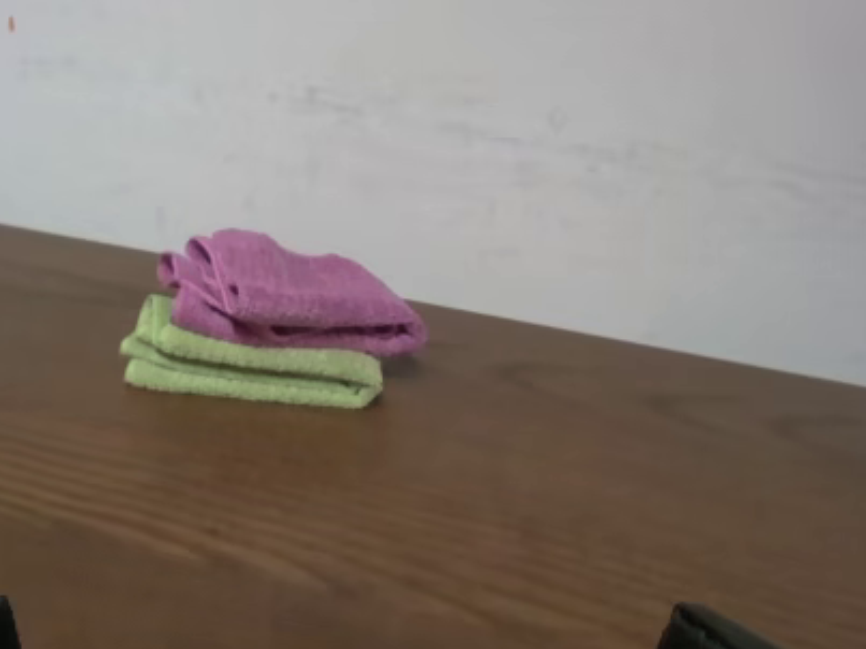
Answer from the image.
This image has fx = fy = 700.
I need the length of the purple towel. Answer in centimetres. Answer: Roughly 15.5 cm.
